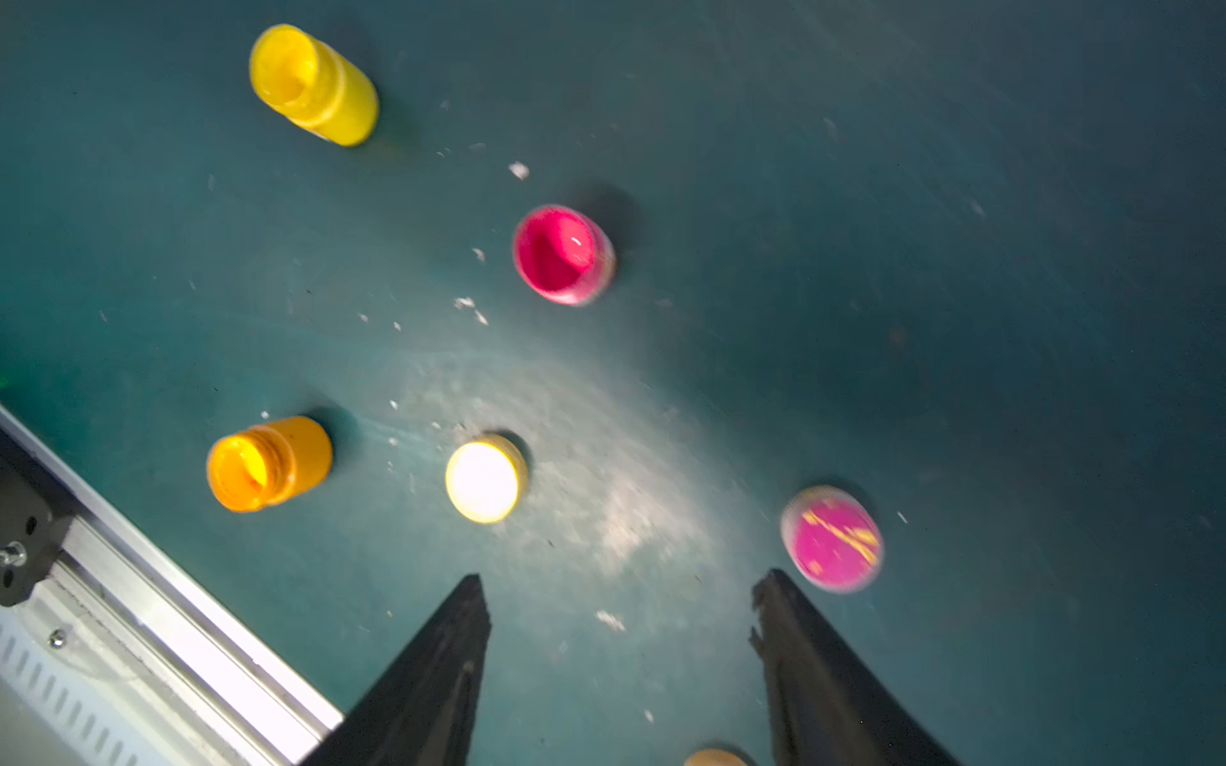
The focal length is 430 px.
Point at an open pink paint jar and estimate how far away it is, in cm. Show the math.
Location: (563, 253)
Endpoints: (535, 290), (591, 221)
Apparent size = √((591 - 535)² + (290 - 221)²) = 89 px
True size ≈ 3.2 cm
Distance from the camera = focal length · true size / apparent size = 430 · 3.2 / 89 = 15.5 cm
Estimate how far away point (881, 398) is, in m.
0.169
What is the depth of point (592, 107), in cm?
18.0
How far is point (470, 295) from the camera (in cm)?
19.4
